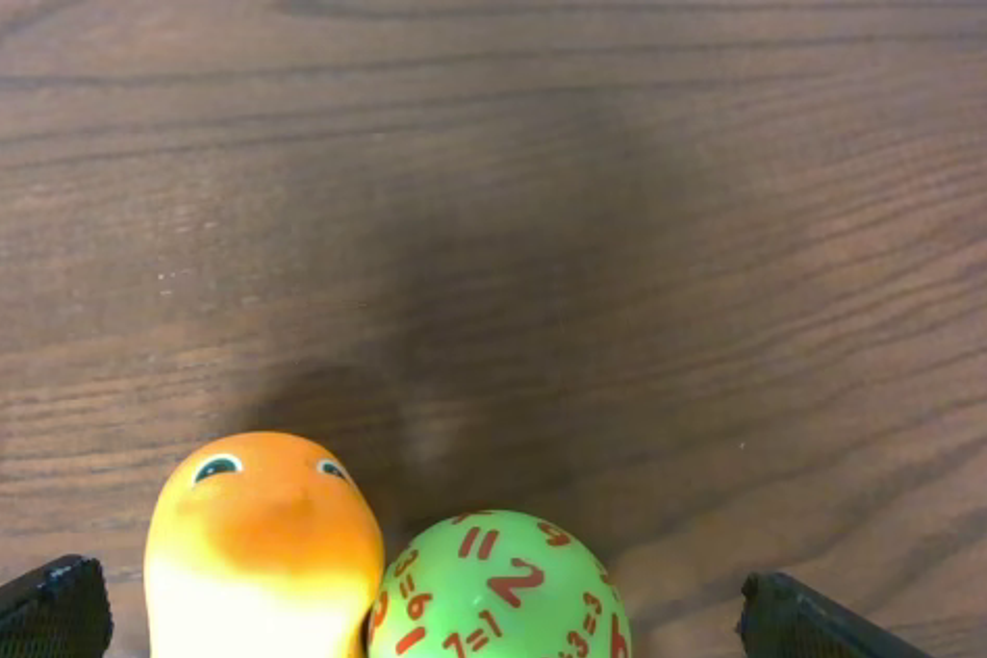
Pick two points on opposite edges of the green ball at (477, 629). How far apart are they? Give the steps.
Real span ≈ 6.1 cm
Edges: (369, 629), (627, 629)
Apparent span = 627 − 369 = 258 px
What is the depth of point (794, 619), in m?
0.08
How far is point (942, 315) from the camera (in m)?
0.23
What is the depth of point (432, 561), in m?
0.16
